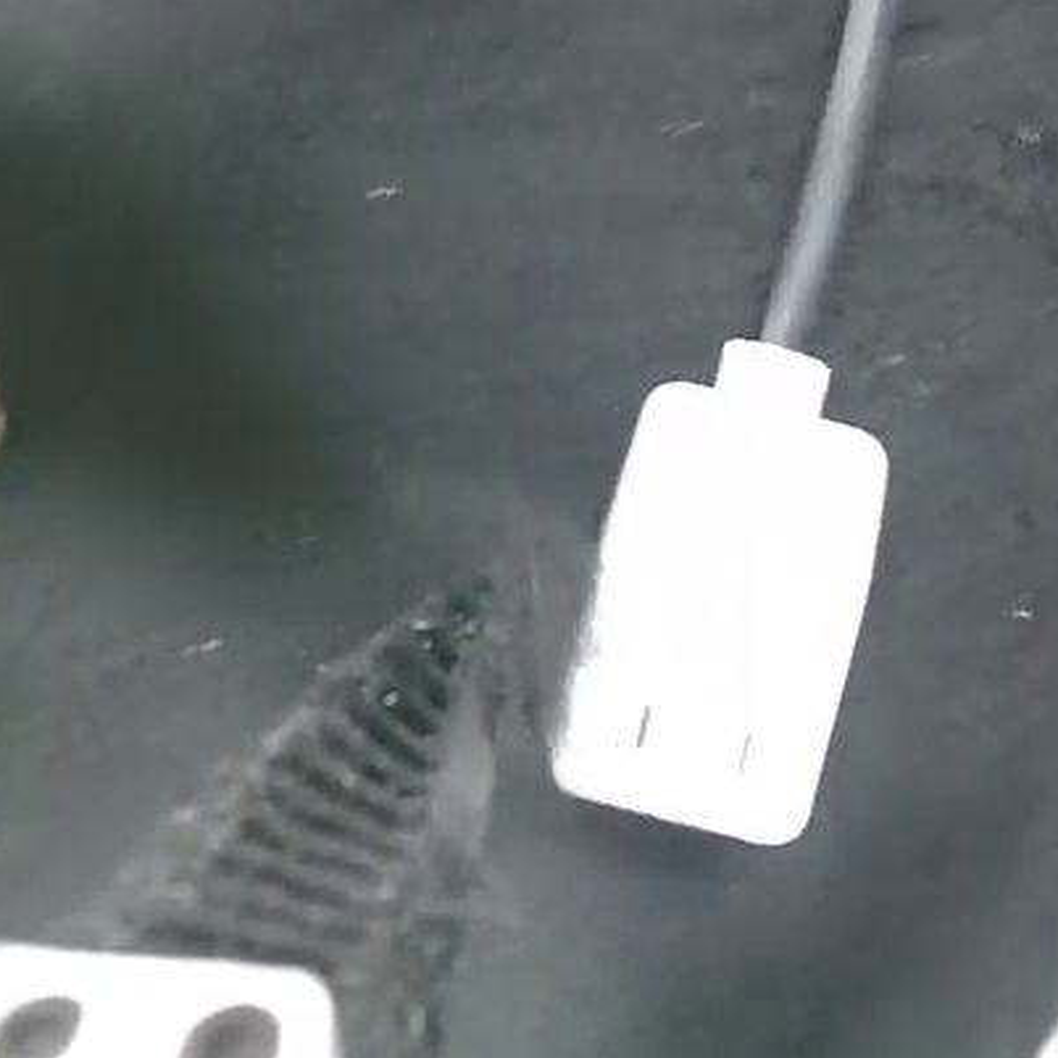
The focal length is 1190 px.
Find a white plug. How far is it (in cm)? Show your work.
Location: (746, 519)
Opposite edges: (671, 820), (789, 350)
Apparent size = √((789 − 671)² + (820 − 350)²) = 485 px
Actual size ≈ 5.6 cm
Depth = focal length × actual size / apparent size = 1190 × 5.6 / 485 = 13.7 cm
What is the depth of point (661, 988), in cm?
15.6
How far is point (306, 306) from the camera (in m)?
0.147
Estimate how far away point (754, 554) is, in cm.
13.6
